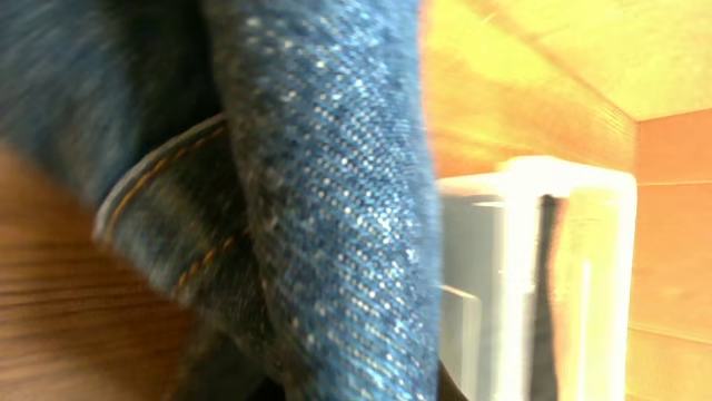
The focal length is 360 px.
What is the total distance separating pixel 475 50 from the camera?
0.420 m

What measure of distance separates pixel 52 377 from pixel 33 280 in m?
0.051

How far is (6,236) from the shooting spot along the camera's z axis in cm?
16.7

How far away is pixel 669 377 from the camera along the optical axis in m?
0.974

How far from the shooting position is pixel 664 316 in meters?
0.972

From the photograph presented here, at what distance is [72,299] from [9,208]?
5.2cm

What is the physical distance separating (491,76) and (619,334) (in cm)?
33.3

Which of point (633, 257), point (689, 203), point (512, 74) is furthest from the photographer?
point (633, 257)

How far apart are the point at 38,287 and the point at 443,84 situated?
1.192ft

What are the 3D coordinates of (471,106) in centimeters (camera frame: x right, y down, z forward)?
(13.2, -11.1, 42.0)

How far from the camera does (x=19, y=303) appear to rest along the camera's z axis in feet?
0.562

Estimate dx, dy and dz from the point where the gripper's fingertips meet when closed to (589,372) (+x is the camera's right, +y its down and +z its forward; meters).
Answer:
(0.268, 0.164, 0.318)

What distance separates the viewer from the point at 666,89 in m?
0.711

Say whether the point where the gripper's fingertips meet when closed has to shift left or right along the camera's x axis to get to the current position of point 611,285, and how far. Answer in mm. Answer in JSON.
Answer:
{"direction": "right", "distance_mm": 285}

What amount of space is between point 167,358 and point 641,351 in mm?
1253

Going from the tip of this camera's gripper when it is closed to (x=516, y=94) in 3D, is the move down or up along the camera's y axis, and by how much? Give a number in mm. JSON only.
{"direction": "up", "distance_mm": 180}

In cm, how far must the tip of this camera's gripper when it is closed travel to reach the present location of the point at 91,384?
18.2

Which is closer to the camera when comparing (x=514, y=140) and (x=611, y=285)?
(x=611, y=285)

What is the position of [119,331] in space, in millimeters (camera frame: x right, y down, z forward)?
(-132, 72, 198)

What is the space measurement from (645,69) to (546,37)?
0.248 meters

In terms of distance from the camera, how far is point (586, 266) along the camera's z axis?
414 mm

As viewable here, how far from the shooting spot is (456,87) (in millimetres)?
398

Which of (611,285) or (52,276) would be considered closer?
(52,276)

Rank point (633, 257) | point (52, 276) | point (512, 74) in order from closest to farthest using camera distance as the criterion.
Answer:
point (52, 276), point (512, 74), point (633, 257)

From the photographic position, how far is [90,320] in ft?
0.622

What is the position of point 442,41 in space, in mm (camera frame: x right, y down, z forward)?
(89, -168, 378)

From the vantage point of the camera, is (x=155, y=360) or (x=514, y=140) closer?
(x=155, y=360)
